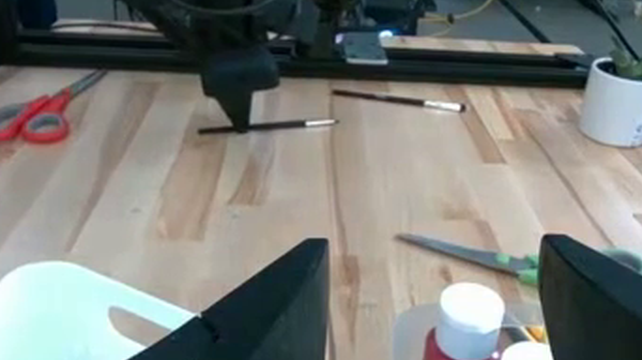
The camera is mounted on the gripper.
Question: If I'm the end effector, what's the offset to the red paint bottle seen at (460, 340) from my fingertips? Use a full sentence.
Answer: I can touch the red paint bottle seen at (460, 340) with my fingertips by moving 1.7 cm to the right, 9.4 cm down and 10.7 cm forward.

